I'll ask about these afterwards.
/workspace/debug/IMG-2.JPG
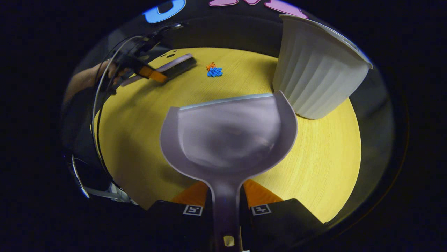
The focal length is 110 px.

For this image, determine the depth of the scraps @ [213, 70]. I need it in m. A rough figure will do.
0.29

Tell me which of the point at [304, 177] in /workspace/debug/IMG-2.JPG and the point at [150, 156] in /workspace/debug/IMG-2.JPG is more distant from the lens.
point at [150, 156] in /workspace/debug/IMG-2.JPG

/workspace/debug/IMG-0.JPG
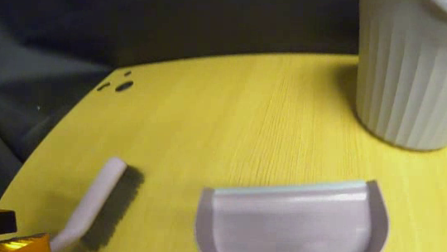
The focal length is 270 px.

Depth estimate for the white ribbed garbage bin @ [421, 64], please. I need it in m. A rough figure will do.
0.22

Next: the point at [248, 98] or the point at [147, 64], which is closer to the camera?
point at [248, 98]

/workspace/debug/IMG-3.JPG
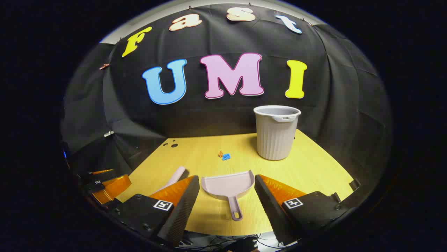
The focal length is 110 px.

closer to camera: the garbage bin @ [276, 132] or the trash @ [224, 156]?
garbage bin

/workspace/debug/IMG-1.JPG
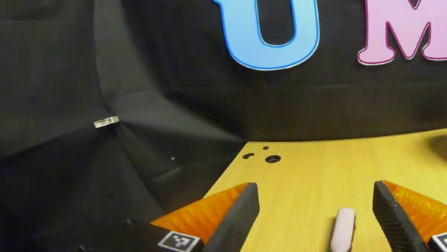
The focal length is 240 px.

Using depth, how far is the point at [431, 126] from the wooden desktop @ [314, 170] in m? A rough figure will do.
0.48

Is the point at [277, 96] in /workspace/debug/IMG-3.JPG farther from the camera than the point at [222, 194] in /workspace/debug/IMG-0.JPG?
yes

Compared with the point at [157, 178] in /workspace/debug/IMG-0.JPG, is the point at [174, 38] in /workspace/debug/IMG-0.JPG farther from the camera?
yes

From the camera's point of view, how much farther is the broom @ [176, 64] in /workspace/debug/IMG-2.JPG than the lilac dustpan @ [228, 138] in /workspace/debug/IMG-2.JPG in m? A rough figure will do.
0.11

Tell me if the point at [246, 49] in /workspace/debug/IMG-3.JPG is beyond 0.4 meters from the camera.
yes

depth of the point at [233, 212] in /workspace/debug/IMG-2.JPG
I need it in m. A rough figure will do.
0.08

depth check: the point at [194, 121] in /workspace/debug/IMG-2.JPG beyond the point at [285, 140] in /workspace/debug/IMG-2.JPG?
yes

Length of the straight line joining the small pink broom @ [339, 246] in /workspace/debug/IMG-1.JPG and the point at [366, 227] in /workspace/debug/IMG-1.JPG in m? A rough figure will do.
0.11

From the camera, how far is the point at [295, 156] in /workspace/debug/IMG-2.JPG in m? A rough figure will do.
0.17

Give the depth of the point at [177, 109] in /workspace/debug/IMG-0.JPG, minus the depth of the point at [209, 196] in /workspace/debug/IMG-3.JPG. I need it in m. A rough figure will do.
0.14

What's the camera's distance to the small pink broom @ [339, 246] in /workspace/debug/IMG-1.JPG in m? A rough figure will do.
0.34

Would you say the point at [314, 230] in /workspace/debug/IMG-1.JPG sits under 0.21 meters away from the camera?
no

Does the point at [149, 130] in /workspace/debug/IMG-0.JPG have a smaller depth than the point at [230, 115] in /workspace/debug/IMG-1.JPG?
yes

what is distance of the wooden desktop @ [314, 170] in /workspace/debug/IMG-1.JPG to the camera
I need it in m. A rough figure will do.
0.66

